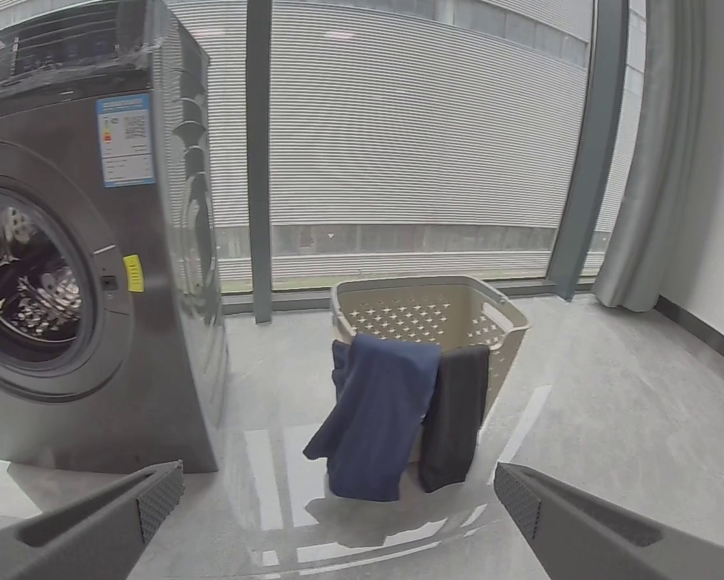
* **camera-to-spot at pixel column 35, row 204 distance:** 12.8 inches.
* **nearer of the spot at pixel column 352, row 533 and the spot at pixel column 617, row 189:** The spot at pixel column 352, row 533.
* **the spot at pixel column 628, row 185 distance from viewpoint:** 53.1 inches.
* **the spot at pixel column 81, row 362 camera depth:** 17.2 inches.
